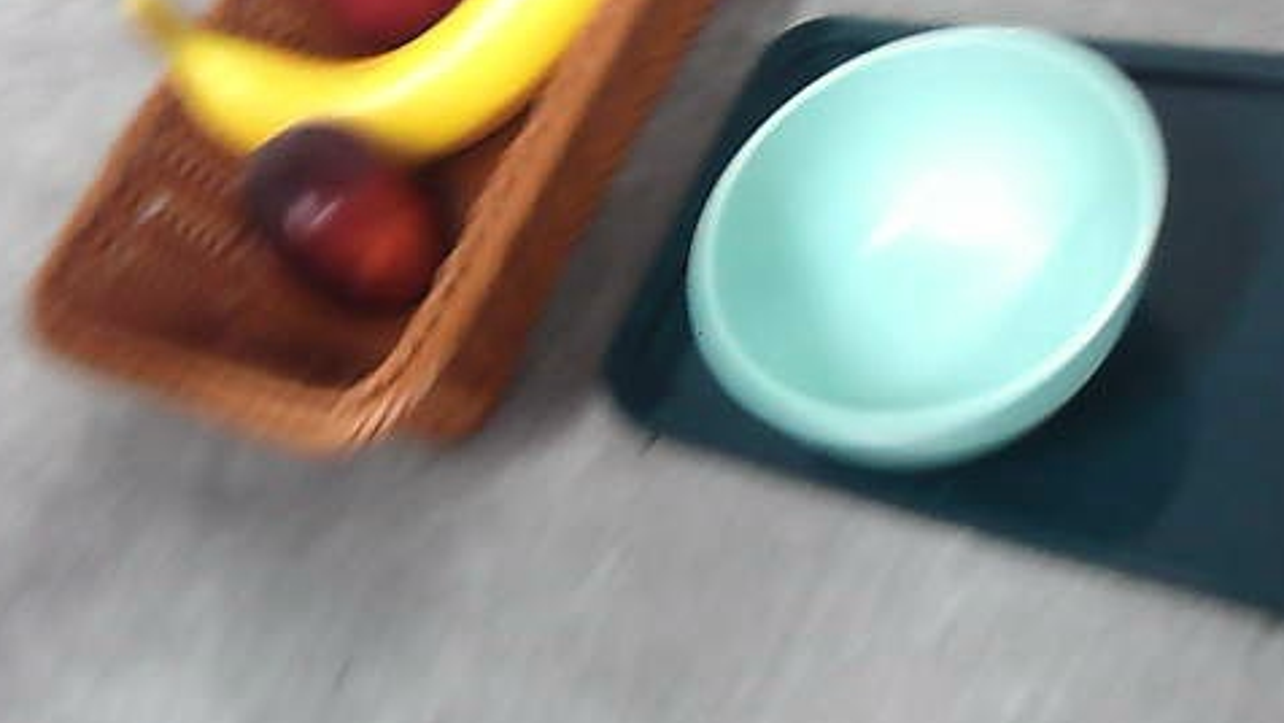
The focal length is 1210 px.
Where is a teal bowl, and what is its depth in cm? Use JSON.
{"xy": [923, 244], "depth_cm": 36.5}
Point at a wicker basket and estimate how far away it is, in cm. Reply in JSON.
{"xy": [163, 295], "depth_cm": 45.6}
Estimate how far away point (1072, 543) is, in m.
0.319
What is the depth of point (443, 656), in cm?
38.3
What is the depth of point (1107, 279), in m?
0.308
